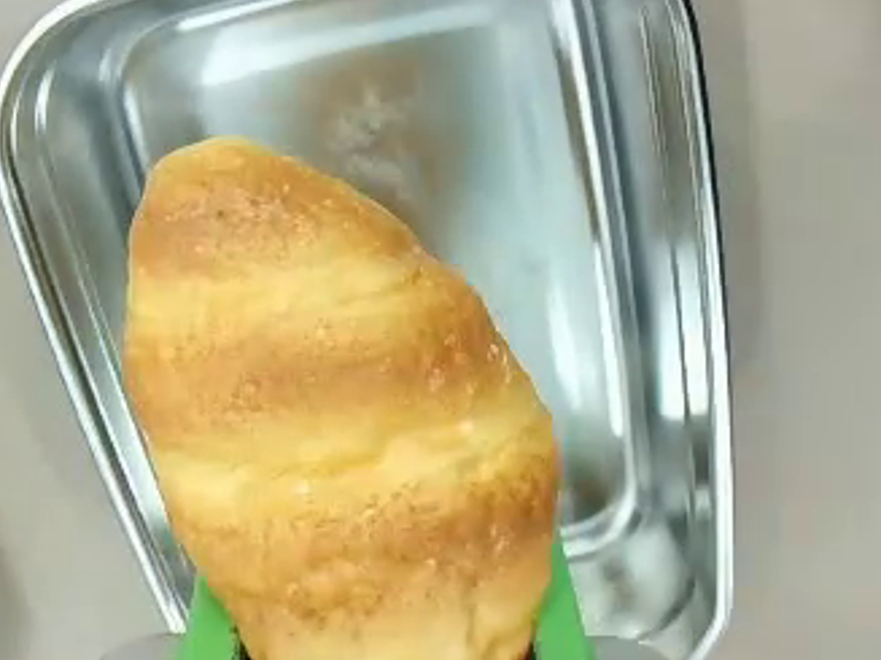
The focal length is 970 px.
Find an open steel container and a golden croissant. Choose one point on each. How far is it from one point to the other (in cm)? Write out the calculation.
Open steel container: pixel (569, 154), depth: about 21.9 cm
Golden croissant: pixel (340, 478), depth: about 10.3 cm
Gap in the image plane: about 7.1 cm
Depth gap = 21.9 - 10.3 = 11.6 cm
Straight-line distance = sqrt(gap in the image plane^2 + depth gap^2) = sqrt(7.1^2 + 11.6^2) = 13.6 cm
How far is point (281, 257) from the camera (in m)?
0.106
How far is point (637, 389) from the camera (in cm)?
23.6
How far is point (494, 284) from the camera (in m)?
0.236
